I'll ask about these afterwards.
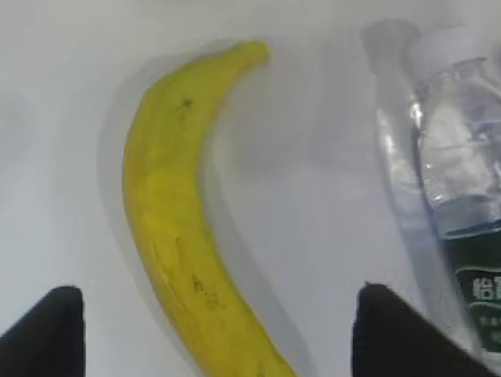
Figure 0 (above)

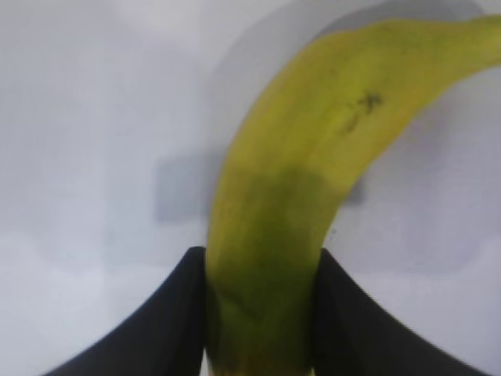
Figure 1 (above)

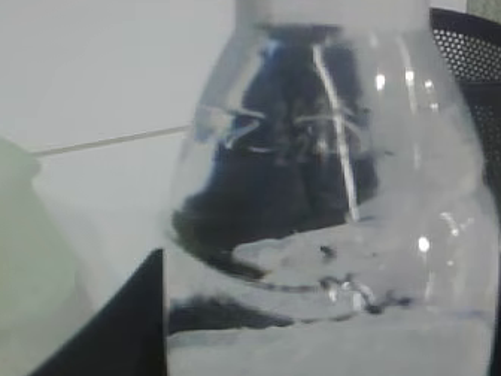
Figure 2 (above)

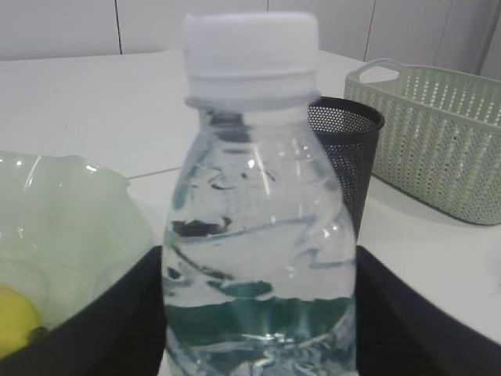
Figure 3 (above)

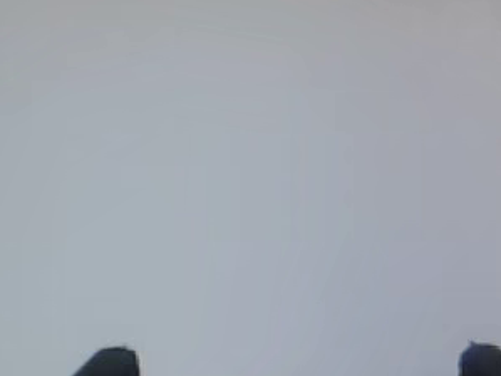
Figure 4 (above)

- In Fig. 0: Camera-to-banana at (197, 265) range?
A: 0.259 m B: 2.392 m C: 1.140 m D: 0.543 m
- A
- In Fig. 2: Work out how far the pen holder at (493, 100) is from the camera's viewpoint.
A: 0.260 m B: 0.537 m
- A
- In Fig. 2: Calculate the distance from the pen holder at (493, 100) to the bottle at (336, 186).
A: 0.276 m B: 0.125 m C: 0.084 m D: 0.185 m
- D
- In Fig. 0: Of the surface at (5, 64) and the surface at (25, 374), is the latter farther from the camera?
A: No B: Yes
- A
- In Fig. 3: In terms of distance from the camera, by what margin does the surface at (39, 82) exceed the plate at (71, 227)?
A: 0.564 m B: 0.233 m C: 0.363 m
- C
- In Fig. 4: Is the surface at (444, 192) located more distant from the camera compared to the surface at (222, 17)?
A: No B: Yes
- A
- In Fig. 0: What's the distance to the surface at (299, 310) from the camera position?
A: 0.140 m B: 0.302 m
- B
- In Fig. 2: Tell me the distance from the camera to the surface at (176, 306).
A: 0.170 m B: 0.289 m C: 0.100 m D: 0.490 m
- C
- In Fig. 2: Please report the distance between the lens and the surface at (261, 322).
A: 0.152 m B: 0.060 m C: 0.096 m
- C
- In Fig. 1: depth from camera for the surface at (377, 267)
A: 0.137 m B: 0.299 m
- A
